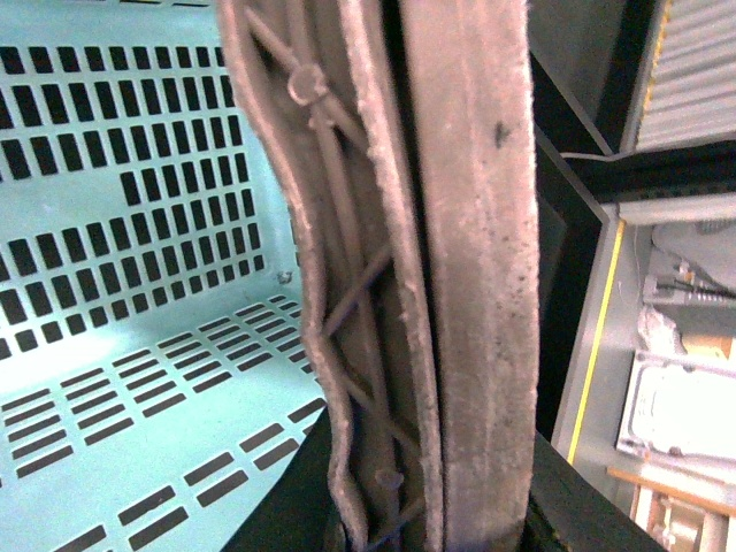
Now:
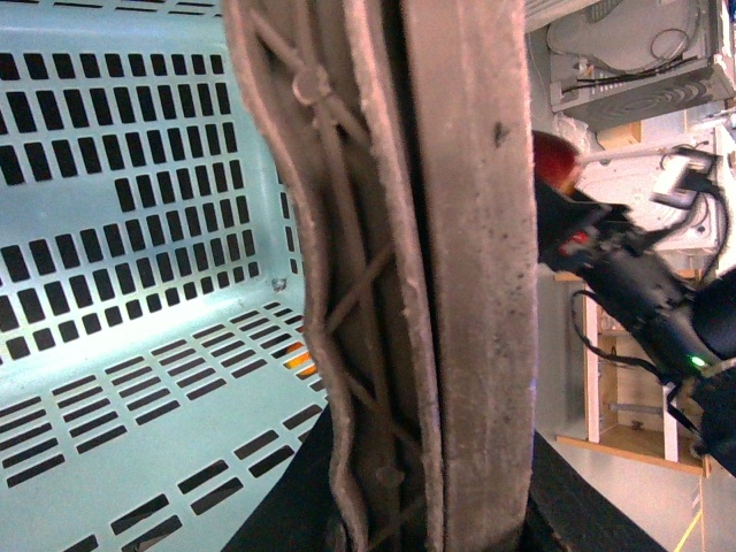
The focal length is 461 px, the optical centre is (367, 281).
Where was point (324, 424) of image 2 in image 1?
on the gripper
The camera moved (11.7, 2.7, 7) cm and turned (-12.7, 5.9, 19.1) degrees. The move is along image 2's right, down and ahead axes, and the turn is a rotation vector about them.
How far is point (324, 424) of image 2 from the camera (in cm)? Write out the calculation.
In image 1: it moves with the camera, so can't triangulate
Depth by eye ≈ 8.4 cm
